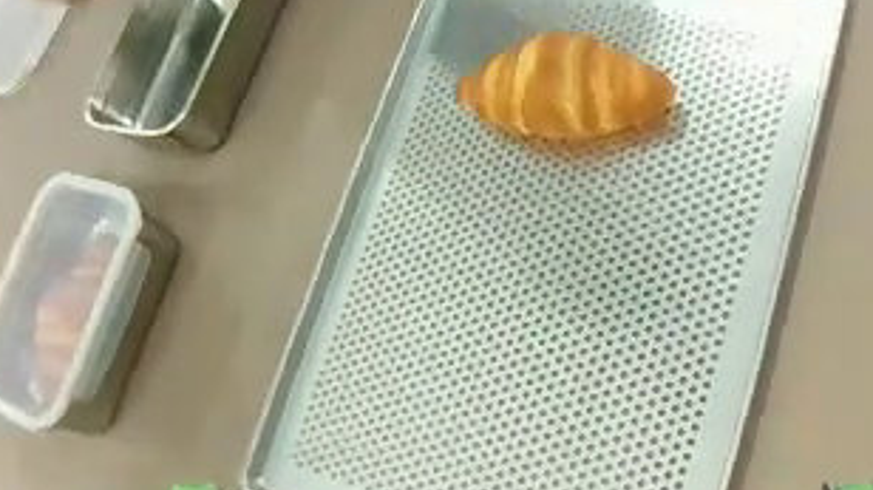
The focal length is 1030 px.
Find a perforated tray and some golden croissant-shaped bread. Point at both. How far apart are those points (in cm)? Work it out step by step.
Perforated tray: at (514, 389), depth ≈ 59.7 cm
Golden croissant-shaped bread: at (565, 89), depth ≈ 61.4 cm
Offset across the image ≈ 18.0 cm
Depth offset = 61.4 - 59.7 = 1.7 cm
Straight-line distance = √(offset across the image² + depth offset²) = √(18.0² + 1.7²) = 18.1 cm
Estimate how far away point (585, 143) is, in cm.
64.4
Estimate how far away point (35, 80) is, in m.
0.937
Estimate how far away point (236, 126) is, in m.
0.786
